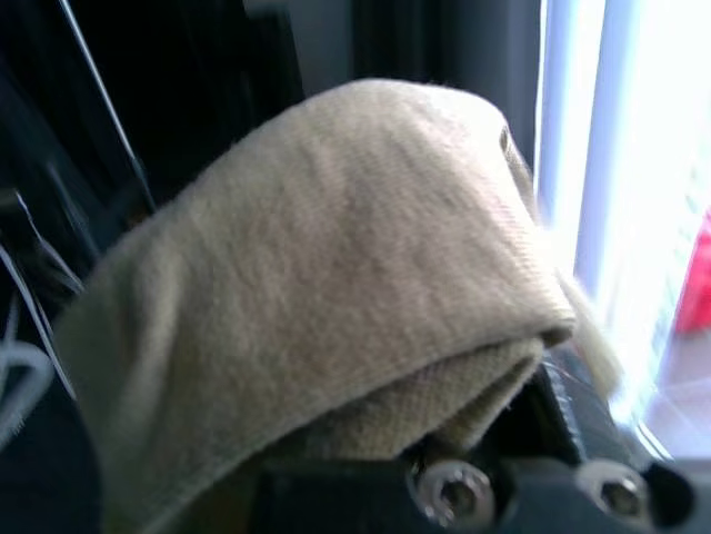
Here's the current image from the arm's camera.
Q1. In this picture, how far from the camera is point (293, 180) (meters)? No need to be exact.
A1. 0.06 m

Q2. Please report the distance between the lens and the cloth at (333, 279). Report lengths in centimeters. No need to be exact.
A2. 6 cm

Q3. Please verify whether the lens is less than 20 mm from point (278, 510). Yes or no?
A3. No

